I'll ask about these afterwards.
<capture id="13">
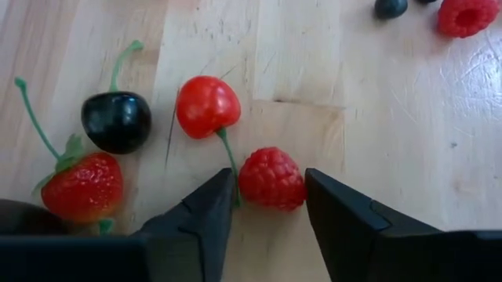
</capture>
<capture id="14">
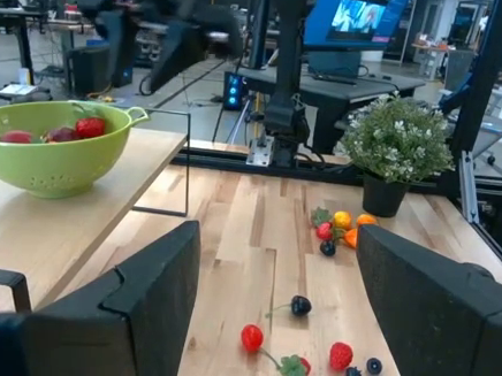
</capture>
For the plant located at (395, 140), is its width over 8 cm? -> yes
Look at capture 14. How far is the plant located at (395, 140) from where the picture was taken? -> 62.8 cm
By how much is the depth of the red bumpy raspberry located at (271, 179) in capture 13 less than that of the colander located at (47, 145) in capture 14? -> 20.9 cm
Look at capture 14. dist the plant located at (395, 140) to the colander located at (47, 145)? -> 52.7 cm
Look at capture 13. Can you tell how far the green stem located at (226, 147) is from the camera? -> 11.3 cm
